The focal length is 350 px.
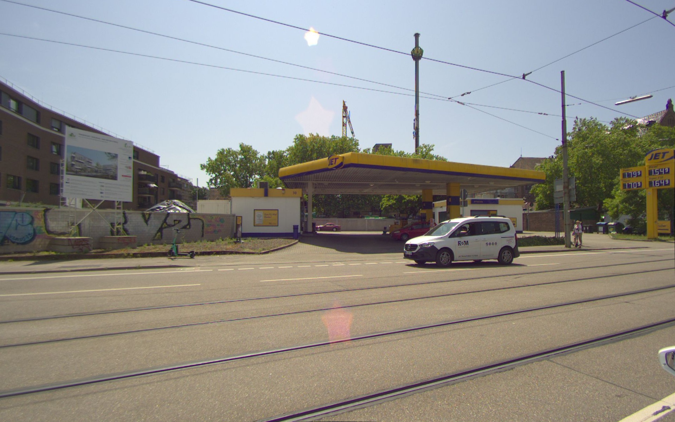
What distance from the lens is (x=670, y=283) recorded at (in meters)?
8.59

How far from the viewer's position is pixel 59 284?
8452mm

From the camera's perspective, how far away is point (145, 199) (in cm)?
7804

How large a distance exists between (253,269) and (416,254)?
5.94 metres

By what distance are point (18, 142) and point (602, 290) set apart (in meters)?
60.1

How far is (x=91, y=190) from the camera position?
16.2 metres

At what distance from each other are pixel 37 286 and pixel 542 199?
63.8 metres

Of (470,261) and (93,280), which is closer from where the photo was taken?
(93,280)

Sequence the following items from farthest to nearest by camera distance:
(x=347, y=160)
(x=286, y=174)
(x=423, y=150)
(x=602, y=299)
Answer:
(x=423, y=150) → (x=286, y=174) → (x=347, y=160) → (x=602, y=299)

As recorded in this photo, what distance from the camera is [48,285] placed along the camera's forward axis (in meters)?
8.40

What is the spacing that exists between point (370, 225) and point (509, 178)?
31.2 metres

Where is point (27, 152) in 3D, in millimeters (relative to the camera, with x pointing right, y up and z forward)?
(-41316, 7788, 45719)

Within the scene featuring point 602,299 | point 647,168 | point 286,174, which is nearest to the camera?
point 602,299

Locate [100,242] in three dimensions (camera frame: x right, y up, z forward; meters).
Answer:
(-11.87, -1.39, 17.16)

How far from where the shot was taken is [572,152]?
54.7 metres

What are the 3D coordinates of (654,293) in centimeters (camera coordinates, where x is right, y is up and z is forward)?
(680, -165, 750)

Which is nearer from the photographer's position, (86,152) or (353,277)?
(353,277)

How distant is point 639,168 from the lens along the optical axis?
107 ft

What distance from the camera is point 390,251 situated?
18729mm

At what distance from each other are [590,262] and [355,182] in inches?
842

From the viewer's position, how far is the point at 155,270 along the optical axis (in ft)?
36.5

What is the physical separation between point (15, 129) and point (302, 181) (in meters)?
39.6

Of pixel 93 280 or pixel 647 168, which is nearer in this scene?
pixel 93 280
